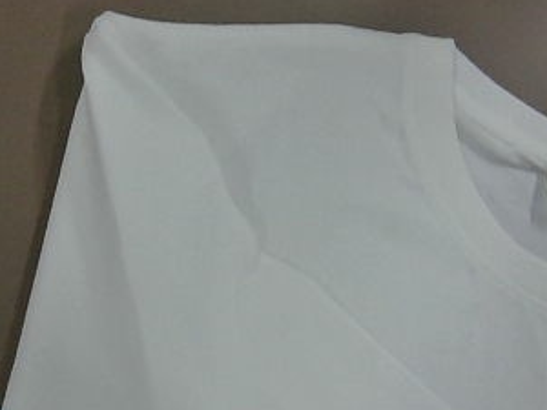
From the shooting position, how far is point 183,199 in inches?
13.32

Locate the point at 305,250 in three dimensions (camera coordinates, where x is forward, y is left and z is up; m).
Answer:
(0.354, -0.013, -0.019)

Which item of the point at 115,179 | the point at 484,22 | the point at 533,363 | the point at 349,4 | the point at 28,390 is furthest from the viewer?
the point at 484,22

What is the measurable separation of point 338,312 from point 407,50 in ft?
0.458

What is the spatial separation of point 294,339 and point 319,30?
147 millimetres

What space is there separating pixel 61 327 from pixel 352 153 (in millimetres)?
152

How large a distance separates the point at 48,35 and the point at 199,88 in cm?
6.7

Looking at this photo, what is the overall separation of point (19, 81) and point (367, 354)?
17.7 centimetres

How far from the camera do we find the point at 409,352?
0.358m

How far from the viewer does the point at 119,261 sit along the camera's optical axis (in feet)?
1.043

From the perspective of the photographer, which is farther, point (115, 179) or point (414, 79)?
point (414, 79)

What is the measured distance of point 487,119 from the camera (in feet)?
1.376

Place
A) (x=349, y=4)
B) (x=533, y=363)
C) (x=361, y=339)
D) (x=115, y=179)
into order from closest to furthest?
(x=115, y=179) → (x=361, y=339) → (x=533, y=363) → (x=349, y=4)

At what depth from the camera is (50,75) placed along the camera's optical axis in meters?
0.332

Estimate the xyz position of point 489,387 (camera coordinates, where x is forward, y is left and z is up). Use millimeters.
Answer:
(368, -90, -76)

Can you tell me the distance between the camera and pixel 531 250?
40.3 cm

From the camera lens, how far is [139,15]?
35.9cm

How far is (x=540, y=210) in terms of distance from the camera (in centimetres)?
41.4

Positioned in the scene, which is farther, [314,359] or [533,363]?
[533,363]

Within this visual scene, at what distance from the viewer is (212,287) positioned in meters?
0.331

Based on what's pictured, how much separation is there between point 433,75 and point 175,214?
0.155 m

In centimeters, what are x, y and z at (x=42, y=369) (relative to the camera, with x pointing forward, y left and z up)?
(29.2, 8.0, -5.7)
